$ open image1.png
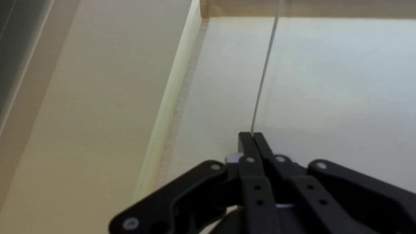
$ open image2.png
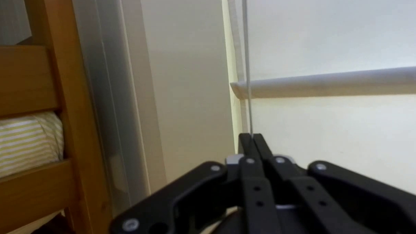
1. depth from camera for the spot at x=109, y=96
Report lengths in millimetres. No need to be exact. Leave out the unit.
499
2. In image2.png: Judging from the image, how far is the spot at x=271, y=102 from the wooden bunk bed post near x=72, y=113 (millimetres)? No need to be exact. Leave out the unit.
303
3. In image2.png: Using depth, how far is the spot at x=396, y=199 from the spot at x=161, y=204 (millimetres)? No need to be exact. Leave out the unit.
89
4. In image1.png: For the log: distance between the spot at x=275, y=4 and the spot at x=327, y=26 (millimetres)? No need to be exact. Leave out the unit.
44
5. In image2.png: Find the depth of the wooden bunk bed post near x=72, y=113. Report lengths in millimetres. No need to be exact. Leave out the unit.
389
